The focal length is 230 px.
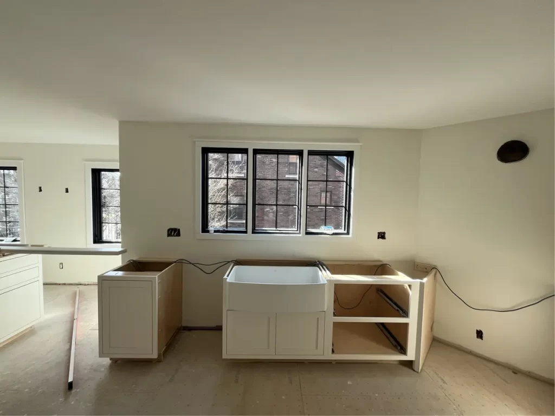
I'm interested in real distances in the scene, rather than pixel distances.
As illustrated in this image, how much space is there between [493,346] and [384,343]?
1002 mm

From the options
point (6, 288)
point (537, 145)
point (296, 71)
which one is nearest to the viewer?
point (296, 71)

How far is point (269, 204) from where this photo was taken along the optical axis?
8.90 feet

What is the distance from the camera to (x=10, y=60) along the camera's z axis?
1322mm

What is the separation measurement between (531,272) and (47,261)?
6129mm

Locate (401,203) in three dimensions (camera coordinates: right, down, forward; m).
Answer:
(1.40, -0.05, 2.62)

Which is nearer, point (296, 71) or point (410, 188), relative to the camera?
point (296, 71)

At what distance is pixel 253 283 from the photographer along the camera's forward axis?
192 cm

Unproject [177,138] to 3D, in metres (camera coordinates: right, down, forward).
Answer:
(-1.08, -0.76, 2.53)

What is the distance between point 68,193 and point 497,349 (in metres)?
5.76

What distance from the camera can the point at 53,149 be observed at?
12.0ft

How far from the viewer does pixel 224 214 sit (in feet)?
8.93

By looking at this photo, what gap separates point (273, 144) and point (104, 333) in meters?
2.34

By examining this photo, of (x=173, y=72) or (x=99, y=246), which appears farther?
(x=99, y=246)

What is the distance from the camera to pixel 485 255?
2.21 meters

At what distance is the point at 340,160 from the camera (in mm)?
2705

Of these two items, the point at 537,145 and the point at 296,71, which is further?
the point at 537,145

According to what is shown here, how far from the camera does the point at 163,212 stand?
2.57 m

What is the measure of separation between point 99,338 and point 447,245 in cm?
339

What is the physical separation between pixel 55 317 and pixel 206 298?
1.93 metres

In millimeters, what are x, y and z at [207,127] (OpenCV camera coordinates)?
(-756, -880, 2533)

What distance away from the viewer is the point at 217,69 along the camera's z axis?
4.61ft

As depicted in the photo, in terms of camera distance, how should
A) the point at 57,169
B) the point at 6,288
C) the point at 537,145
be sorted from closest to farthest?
the point at 537,145 → the point at 6,288 → the point at 57,169
